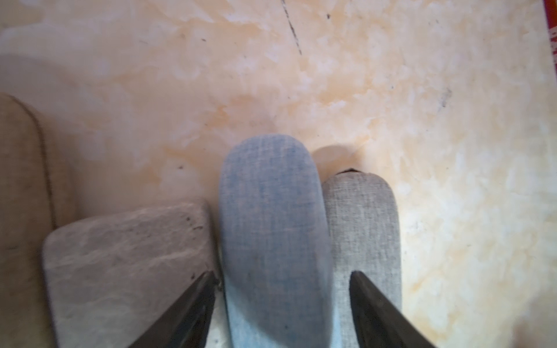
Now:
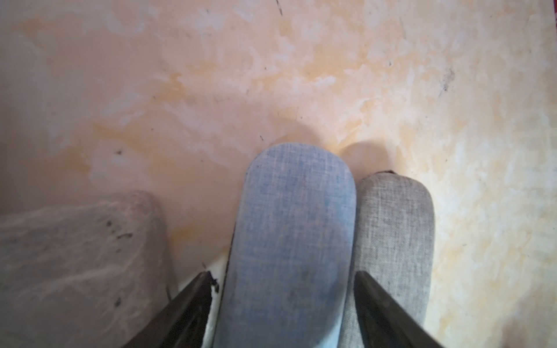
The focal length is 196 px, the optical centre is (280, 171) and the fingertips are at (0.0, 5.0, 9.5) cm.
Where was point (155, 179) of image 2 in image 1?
[207, 187]
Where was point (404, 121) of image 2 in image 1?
[407, 135]
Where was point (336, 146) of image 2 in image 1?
[347, 158]
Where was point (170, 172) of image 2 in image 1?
[218, 182]
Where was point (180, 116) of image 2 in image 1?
[225, 138]
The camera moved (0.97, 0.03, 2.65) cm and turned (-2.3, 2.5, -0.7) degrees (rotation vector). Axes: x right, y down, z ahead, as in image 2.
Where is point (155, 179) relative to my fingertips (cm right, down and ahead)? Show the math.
Match in image 1: (207, 187)
Lens distortion: small
With the camera's turn undone = (207, 187) rotated by (2.3, -2.5, 0.7) degrees = (197, 178)
Parallax in x = 197 - 155 = 42 px
Pixels from centre = 197 - 280 = -83 px
Depth = (focal length * move right - pixels from centre * move ahead) / parallax = (196 * 0.97 - (-83) * 2.65) / 42 = (190.12 - (-219.95)) / 42 = 410.07 / 42 = 9.8 cm
Right of the camera = (x - centre x) * depth / focal length = (155 - 280) * 9.8 / 196 = -6.2 cm
Down from the camera = (y - centre y) * depth / focal length = (179 - 171) * 9.8 / 196 = 0.4 cm
From the fingertips = (right, down, depth) - fingertips = (-6.2, 0.4, 9.8) - (0.0, 5.0, 9.5) = (-6.2, -4.6, 0.3) cm
Between the fingers? no
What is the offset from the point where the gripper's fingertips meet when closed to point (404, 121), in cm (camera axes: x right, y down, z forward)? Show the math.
Match in image 1: (407, 135)
Lens distortion: small
With the camera's turn undone = (407, 135) rotated by (2.3, -2.5, 0.7) degrees = (397, 129)
Parallax in y = 129 - 121 = 8 px, too small to triangulate
Depth ≈ 15.3 cm
Right of the camera ≈ 9.7 cm
Down from the camera ≈ -3.7 cm
From the fingertips = (right, down, depth) - fingertips = (9.7, -3.7, 15.3) - (0.0, 5.0, 9.5) = (9.7, -8.7, 5.8) cm
Between the fingers? no
